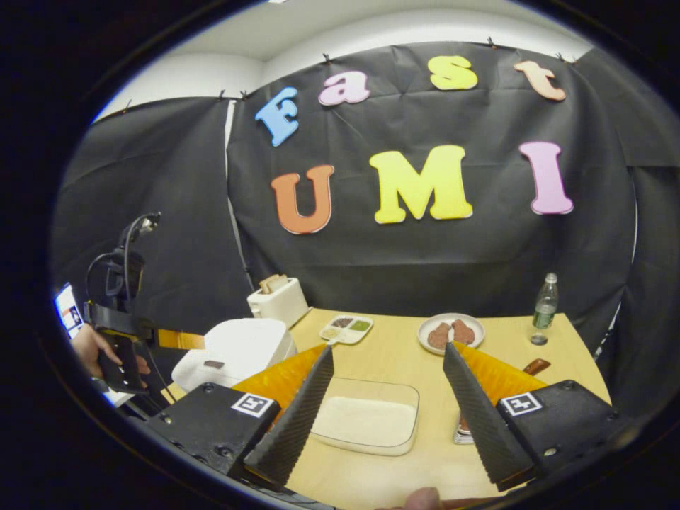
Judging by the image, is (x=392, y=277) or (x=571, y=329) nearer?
(x=571, y=329)

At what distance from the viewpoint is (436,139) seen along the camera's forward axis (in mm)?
689

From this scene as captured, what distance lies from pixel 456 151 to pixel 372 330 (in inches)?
30.83

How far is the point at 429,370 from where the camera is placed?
466mm

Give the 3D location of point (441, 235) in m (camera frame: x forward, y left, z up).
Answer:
(0.751, -0.359, 0.081)

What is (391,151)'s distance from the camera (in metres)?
0.778

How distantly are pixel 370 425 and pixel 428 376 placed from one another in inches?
8.19

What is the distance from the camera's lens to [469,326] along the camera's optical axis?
0.582 m

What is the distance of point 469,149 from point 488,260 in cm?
47.0

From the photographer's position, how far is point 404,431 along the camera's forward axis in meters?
0.284

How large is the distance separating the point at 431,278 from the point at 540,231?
0.464 m

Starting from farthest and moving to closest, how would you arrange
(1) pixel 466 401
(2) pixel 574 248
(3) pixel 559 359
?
(2) pixel 574 248
(3) pixel 559 359
(1) pixel 466 401

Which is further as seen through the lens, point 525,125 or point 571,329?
point 525,125

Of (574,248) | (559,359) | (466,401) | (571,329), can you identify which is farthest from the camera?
(574,248)

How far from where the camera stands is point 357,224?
897mm

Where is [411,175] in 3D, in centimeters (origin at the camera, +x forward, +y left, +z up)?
(76.8, -25.2, 34.0)

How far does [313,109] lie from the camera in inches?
33.72

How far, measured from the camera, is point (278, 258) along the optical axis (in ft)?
3.416

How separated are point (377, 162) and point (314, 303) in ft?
2.469

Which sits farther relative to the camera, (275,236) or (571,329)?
(275,236)

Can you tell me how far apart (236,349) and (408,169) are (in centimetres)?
83.4

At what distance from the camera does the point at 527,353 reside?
1.254 feet

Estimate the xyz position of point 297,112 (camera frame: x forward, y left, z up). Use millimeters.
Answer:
(882, 251, 770)
